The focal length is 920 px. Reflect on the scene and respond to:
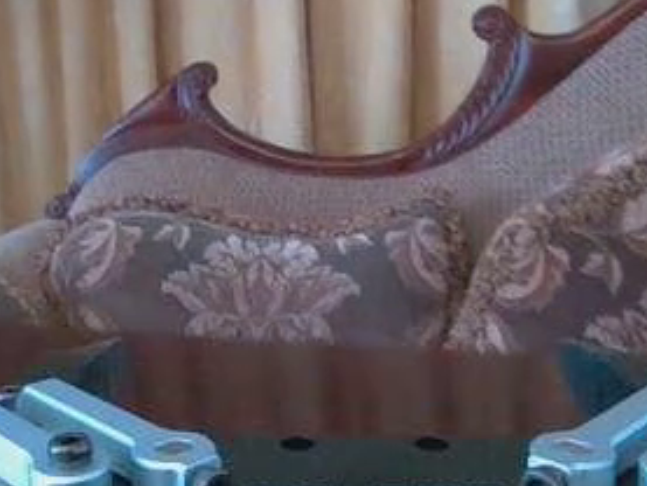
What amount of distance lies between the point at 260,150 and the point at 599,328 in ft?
2.397

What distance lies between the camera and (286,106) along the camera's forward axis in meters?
2.226

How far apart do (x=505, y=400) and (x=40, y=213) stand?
7.509ft

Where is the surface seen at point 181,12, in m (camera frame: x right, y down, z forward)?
(-0.364, -0.589, 2.285)

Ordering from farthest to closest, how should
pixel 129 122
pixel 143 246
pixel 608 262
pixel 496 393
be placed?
pixel 129 122 → pixel 143 246 → pixel 608 262 → pixel 496 393

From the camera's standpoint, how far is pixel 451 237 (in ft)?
4.922

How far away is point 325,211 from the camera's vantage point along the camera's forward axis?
161.4cm

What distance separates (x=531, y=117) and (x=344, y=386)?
4.050 feet

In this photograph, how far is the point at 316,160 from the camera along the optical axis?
5.654ft

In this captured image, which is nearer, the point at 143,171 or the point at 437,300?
the point at 437,300

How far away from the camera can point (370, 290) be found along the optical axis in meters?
1.467

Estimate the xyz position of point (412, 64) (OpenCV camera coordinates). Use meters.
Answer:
(0.212, -0.428, 2.161)

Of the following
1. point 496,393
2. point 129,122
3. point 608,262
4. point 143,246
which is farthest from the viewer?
point 129,122

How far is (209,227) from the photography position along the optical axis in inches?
61.23

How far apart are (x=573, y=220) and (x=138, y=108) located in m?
0.878

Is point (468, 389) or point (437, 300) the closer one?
point (468, 389)

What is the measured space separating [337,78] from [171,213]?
812mm

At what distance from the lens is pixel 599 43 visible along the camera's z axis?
1.561m

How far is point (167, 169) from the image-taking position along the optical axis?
1728 millimetres

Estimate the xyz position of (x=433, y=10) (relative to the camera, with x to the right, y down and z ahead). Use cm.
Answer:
(26.0, -55.2, 213.2)

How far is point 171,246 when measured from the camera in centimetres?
153.0

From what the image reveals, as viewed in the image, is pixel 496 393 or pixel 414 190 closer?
pixel 496 393

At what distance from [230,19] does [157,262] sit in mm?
951
